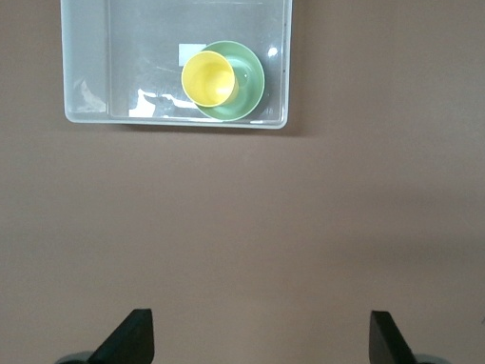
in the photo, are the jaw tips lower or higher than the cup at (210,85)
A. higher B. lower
B
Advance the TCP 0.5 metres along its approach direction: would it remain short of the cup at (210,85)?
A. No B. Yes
A
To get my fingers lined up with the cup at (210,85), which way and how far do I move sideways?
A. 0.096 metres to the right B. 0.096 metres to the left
B
